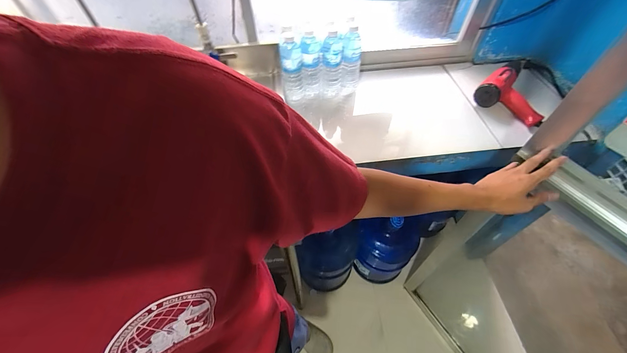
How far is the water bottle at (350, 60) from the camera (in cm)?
83.1
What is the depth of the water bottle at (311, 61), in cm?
81.9
